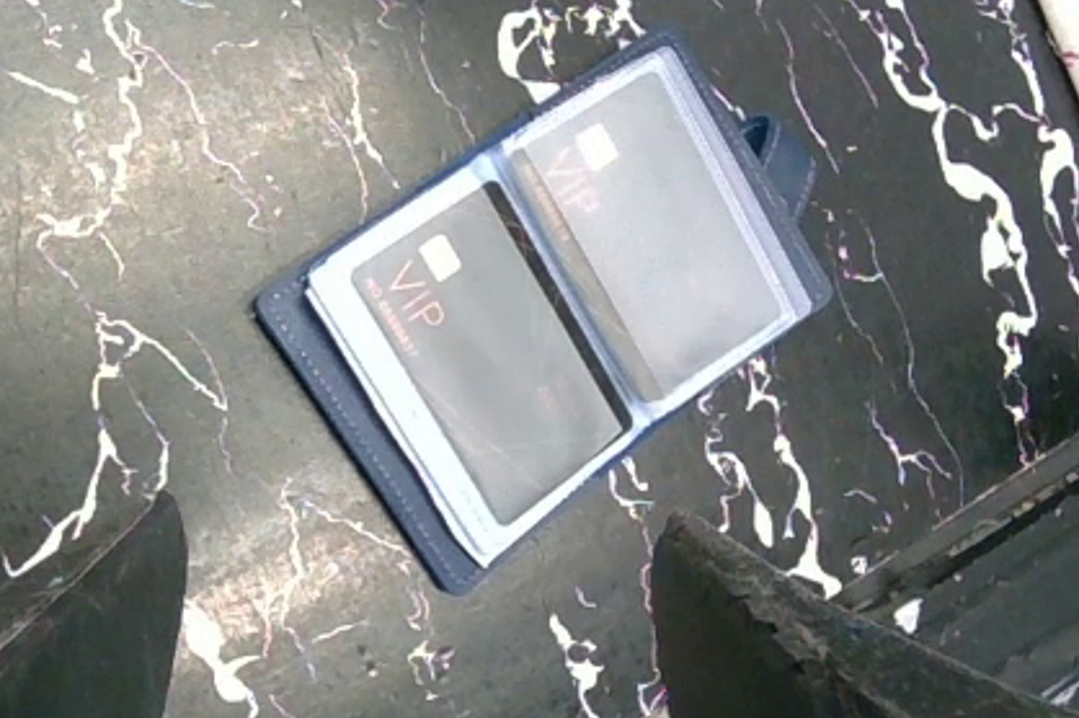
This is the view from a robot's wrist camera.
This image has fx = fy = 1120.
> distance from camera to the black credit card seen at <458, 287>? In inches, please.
Somewhere near 12.3 inches.
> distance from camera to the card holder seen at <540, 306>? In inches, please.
Somewhere near 12.7 inches.
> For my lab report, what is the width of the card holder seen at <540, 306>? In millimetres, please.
Just about 96 millimetres.
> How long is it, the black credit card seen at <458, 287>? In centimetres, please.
It measures roughly 8.4 centimetres.
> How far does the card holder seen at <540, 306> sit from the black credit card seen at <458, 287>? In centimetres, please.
Around 2.6 centimetres.
